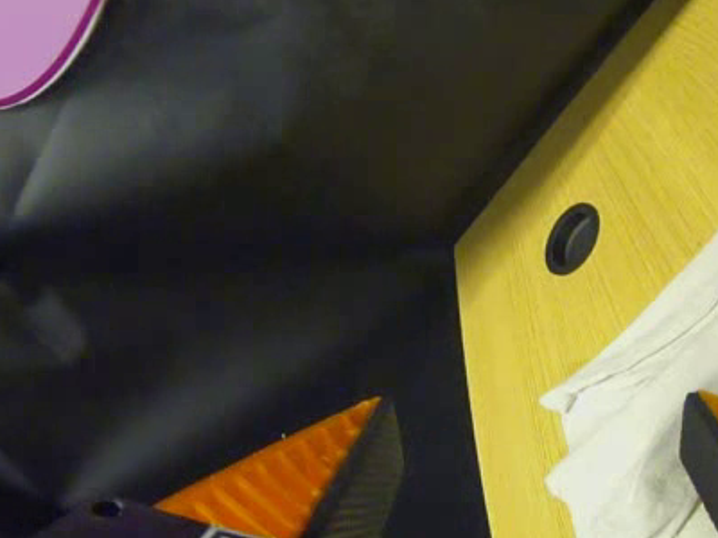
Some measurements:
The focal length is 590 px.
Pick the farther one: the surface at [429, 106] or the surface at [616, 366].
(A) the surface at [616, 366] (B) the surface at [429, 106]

B

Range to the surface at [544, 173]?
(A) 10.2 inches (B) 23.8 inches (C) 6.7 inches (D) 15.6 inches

D

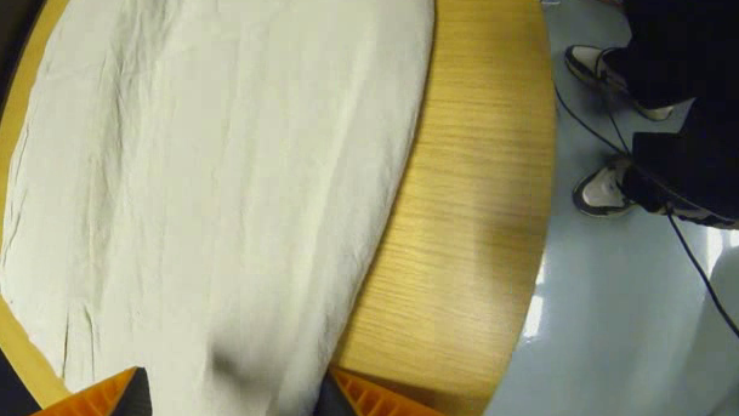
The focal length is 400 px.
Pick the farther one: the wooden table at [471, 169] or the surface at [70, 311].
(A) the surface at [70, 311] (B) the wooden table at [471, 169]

A

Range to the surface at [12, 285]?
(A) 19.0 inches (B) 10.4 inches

B

